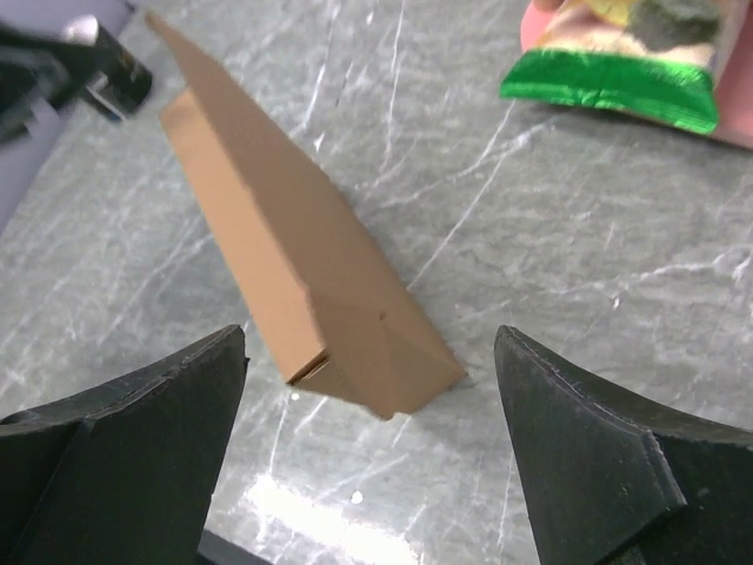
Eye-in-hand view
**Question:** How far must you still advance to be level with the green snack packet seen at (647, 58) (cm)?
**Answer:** 26.1 centimetres

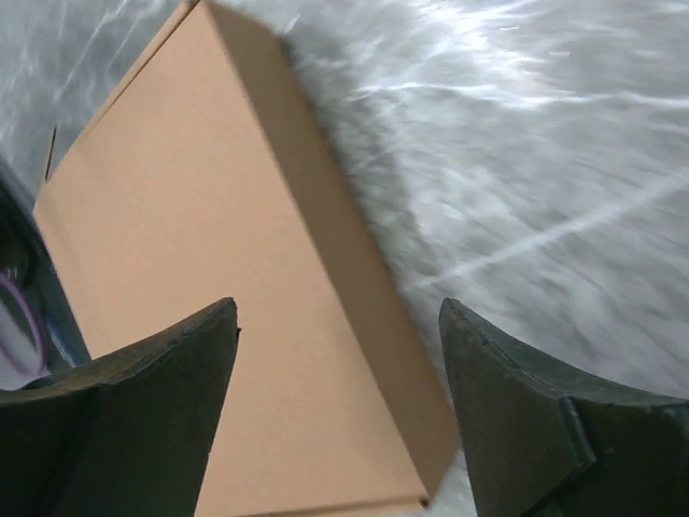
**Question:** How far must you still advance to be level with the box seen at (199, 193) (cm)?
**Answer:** 8.3 centimetres

